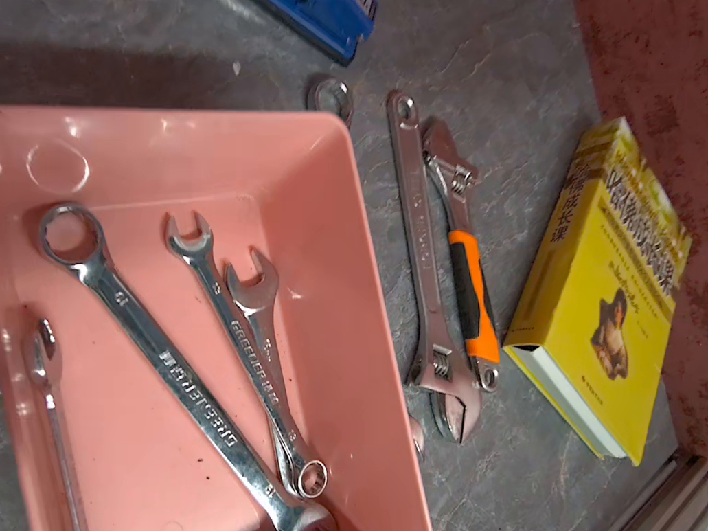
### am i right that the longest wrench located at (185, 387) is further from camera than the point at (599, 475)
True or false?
false

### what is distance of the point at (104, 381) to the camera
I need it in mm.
210 millimetres

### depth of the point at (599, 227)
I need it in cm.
46.0 centimetres

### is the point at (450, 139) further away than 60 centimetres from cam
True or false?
false

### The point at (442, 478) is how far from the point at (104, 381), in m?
0.251 metres

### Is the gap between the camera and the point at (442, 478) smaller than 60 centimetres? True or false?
true

